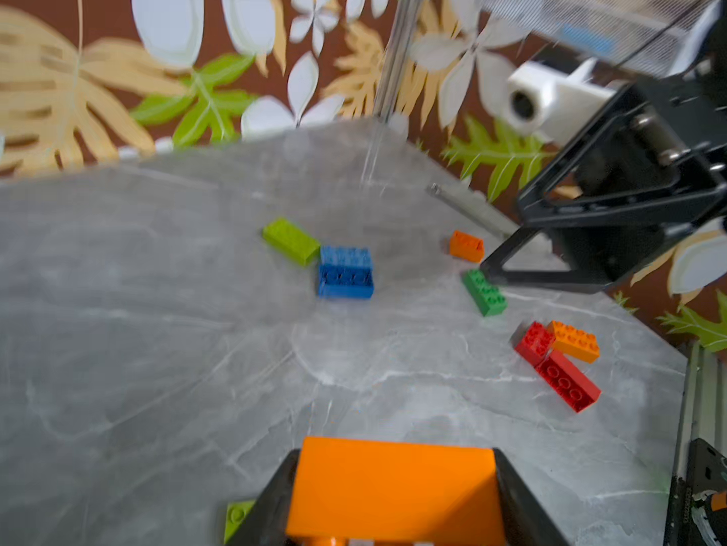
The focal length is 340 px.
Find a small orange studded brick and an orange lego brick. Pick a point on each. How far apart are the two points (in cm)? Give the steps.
Small orange studded brick: pixel (571, 341), depth ≈ 44.4 cm
Orange lego brick: pixel (373, 490), depth ≈ 7.7 cm
Gap in the image plane ≈ 24.1 cm
Depth gap = 44.4 − 7.7 = 36.7 cm
Total distance = √(gap in the image plane² + depth gap²) = √(24.1² + 36.7²) = 43.9 cm
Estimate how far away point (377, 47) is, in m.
0.681
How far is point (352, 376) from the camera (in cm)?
34.2
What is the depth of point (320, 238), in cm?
45.4
